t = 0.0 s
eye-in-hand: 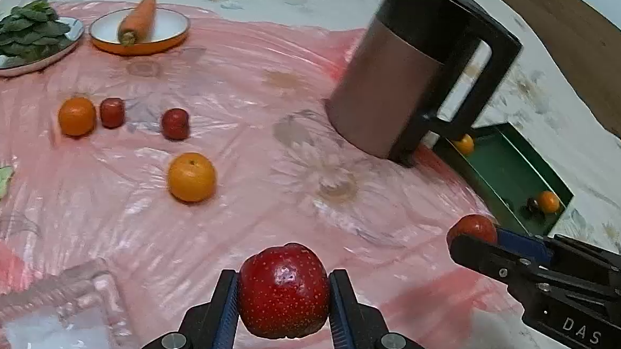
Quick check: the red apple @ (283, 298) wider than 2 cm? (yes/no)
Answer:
yes
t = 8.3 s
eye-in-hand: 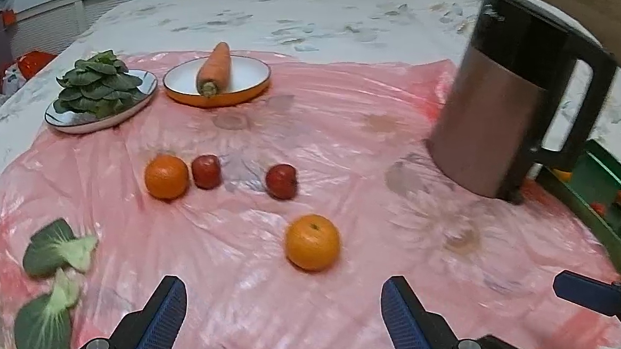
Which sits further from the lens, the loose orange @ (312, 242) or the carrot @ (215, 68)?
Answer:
the carrot
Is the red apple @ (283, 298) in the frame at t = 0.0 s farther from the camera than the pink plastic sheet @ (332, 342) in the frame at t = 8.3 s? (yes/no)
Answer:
no
